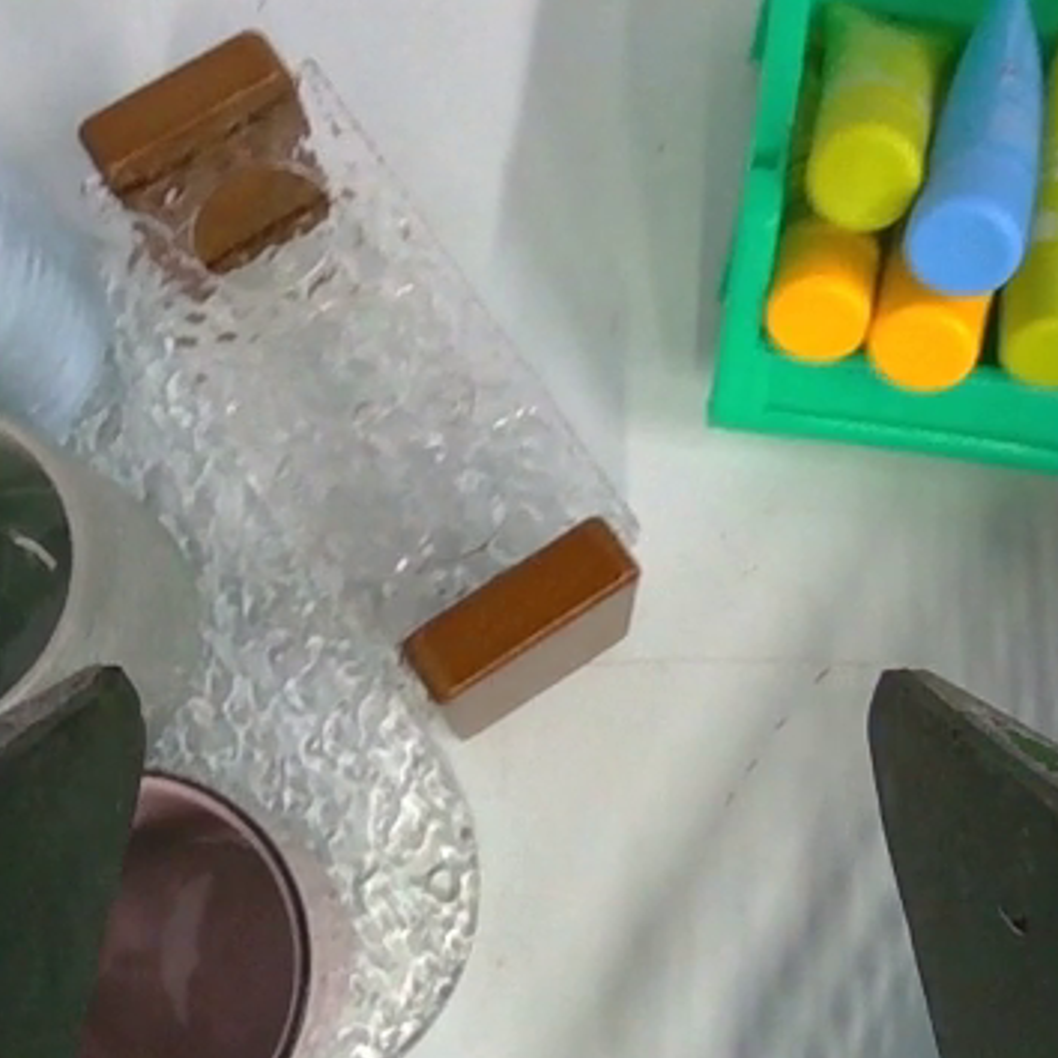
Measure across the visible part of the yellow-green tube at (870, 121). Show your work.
Actual size ≈ 2.9 cm
Edge pixels: (816, 109), (927, 134)
Size in pixels = sqrt((927 - 816)^2 + (134 - 109)^2) = 114 px
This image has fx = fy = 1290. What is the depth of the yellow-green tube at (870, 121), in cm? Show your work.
Depth = focal length * actual size / size in pixels = 1290 * 2.9 / 114 = 32.8 cm
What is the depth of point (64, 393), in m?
0.389
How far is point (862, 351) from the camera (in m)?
0.354
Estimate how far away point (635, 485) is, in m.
0.397
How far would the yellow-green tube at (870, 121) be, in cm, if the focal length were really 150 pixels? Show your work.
Depth = focal length * actual size / size in pixels = 150 * 2.9 / 114 = 3.8 cm
